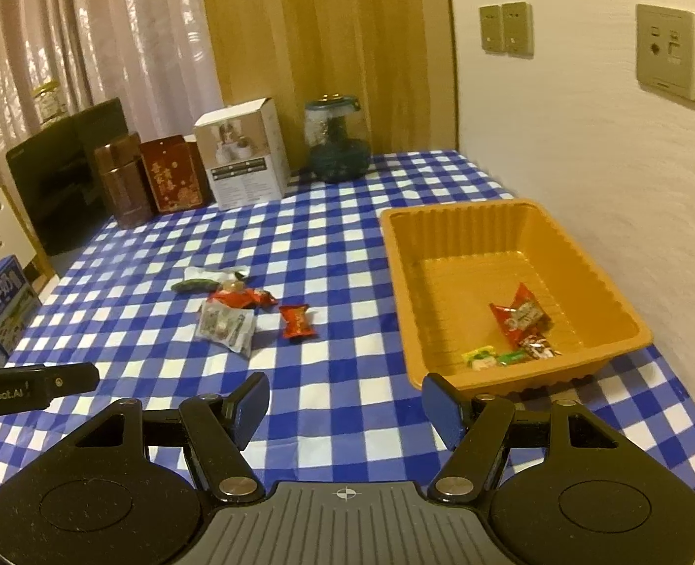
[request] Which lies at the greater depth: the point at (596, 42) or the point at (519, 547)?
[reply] the point at (596, 42)
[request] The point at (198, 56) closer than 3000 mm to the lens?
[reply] yes
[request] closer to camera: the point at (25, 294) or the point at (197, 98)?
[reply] the point at (25, 294)
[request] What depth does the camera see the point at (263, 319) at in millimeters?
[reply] about 414 mm
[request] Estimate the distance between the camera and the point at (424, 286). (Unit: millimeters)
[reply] about 422 mm
